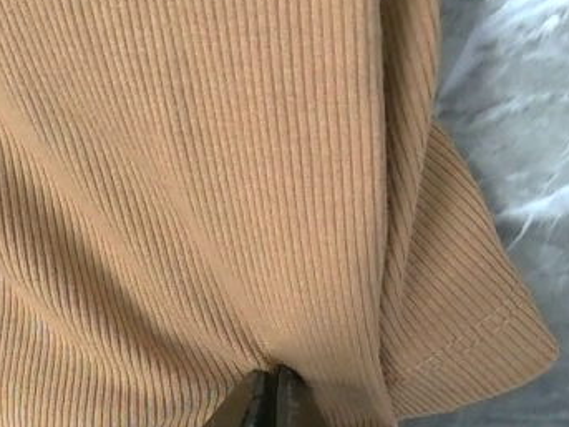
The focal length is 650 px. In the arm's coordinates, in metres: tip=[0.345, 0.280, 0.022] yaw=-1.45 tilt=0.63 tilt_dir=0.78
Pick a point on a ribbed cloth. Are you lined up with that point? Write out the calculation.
Ribbed cloth: pixel (93, 165)
Going straight down, the gripper lands at: (292, 365)
Offset right in the picture ≈ -0.029 m
Offset up in the picture ≈ 0.052 m
Picture right, in the arm's axes = (cos(yaw), sin(yaw)) = (cos(-1.45), sin(-1.45)) = (0.121, -0.993)
Picture up, in the arm's axes = (-sin(yaw), cos(yaw)) = (0.993, 0.121)
Move = offset right × picture right + offset up × picture up = -0.029 × (0.121, -0.993) + 0.052 × (0.993, 0.121) = (0.048, 0.035) m
Target = tip + move = (0.345, 0.280) + (0.048, 0.035) = (0.393, 0.315) m
Length of the move = √(0.048² + 0.035²) = 0.059 m
Lined up (within 0.02 m)? 0.059 ≥ 0.02, so no
